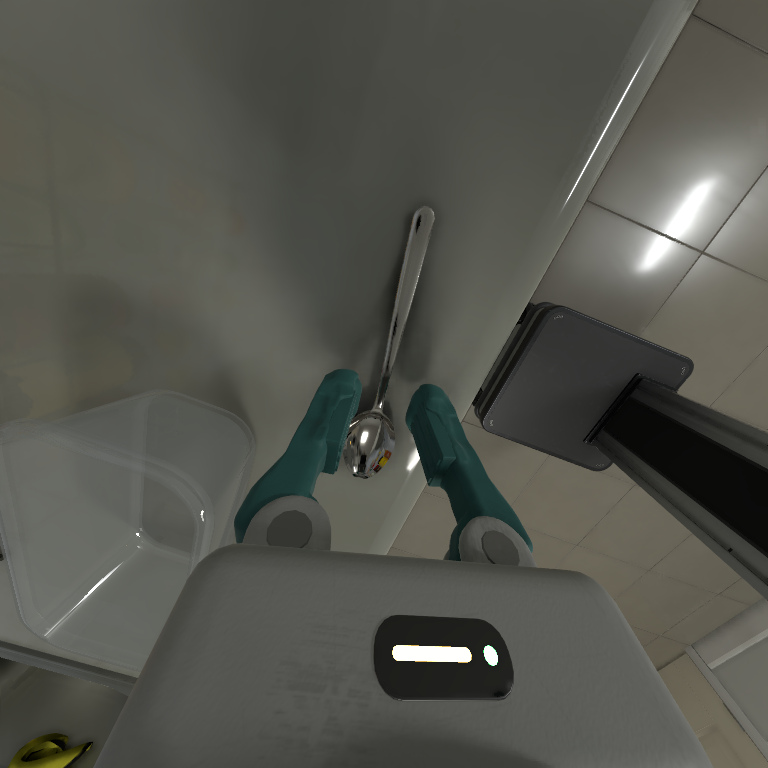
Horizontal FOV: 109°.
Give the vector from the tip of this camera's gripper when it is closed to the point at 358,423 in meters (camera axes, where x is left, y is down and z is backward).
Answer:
(0.014, 0.015, -0.027)

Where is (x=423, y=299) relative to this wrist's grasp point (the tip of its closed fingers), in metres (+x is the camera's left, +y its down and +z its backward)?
(-0.019, -0.047, -0.005)

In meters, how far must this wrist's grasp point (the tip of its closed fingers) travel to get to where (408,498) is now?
0.09

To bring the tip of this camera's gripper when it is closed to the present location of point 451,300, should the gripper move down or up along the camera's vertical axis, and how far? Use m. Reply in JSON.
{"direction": "up", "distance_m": 0.046}

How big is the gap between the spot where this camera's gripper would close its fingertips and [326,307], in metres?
0.05

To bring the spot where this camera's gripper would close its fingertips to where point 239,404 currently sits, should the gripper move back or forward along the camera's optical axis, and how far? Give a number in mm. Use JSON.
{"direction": "forward", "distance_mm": 34}

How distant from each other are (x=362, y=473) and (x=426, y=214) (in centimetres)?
13.5

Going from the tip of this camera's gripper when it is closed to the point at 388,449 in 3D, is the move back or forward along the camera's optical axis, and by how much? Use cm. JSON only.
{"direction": "forward", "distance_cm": 3.0}

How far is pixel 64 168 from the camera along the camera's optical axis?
11.8cm

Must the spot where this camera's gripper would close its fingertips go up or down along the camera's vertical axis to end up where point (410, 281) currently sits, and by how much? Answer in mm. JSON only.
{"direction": "up", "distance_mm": 53}

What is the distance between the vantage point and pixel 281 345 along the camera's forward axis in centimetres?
14.2

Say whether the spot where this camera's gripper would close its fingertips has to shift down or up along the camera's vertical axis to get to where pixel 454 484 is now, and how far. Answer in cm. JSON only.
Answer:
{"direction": "down", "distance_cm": 2.7}

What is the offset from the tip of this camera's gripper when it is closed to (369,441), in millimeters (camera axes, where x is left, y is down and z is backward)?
(9, 27, -34)

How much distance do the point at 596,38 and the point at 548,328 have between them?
0.71 meters

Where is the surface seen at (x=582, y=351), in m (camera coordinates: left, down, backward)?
(-0.531, -0.087, -0.723)

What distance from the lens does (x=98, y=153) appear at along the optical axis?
0.379 feet

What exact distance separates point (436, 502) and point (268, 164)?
4.447ft

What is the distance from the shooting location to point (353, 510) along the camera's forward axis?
0.18 m

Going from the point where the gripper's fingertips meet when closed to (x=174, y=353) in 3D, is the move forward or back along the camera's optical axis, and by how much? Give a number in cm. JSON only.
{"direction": "forward", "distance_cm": 2.5}

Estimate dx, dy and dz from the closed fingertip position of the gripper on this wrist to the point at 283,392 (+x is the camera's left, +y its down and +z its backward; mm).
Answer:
(57, -2, -29)
